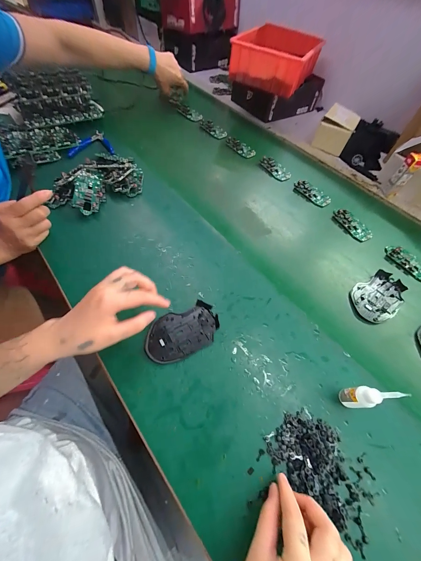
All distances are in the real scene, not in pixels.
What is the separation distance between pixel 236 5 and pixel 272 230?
104.0 cm

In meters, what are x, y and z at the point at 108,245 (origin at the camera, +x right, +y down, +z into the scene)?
(-0.198, -0.069, 0.447)

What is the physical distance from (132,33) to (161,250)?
134.0 centimetres

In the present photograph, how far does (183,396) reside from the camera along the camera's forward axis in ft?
1.024

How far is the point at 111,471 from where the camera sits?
13.82 inches

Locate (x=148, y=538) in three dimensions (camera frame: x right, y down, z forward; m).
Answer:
(-0.089, 0.371, 0.328)

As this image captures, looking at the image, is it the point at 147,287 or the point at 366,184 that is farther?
the point at 366,184

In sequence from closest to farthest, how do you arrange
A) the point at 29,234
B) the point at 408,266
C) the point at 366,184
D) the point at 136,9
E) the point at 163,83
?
the point at 29,234
the point at 408,266
the point at 366,184
the point at 163,83
the point at 136,9

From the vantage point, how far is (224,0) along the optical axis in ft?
2.677

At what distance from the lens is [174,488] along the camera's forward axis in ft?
0.866

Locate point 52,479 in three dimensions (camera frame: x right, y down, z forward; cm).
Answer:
(-18.2, 23.0, 26.3)

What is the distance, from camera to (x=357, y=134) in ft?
2.144

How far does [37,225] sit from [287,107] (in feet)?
2.646

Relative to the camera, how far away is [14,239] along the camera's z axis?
40.5 cm

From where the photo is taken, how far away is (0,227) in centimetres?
39.1

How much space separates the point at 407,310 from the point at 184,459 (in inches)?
17.23

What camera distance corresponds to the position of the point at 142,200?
1.671ft

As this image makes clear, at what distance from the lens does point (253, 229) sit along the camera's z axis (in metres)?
0.496

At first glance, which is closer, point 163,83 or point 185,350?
point 185,350

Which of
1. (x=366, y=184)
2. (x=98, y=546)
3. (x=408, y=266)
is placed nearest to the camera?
(x=98, y=546)

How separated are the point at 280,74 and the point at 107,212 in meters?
0.616

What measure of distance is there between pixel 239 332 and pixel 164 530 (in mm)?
319
